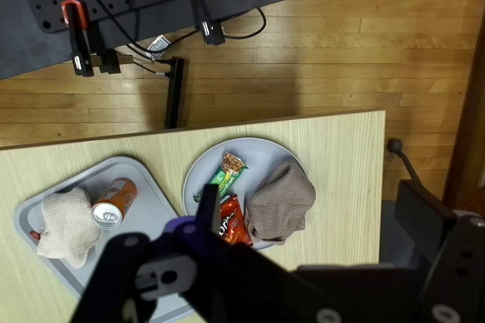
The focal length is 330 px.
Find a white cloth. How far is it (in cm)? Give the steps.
Pixel: (71, 234)
Edges: (67, 261), (74, 188)
Apparent size = sqrt((74 - 67)**2 + (261 - 188)**2) = 73 px
Physical size ~ 14.9 cm
Distance from the camera = focal length * physical size / apparent size = 330 * 14.9 / 73 = 67.4 cm
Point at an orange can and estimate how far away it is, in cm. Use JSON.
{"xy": [111, 207], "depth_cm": 57.0}
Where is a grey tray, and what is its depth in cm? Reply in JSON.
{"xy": [151, 212], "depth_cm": 69.3}
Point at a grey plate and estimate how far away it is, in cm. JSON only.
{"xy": [262, 154], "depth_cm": 66.4}
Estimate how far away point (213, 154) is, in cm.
65.6
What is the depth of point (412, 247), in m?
1.104
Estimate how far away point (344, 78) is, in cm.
134.7
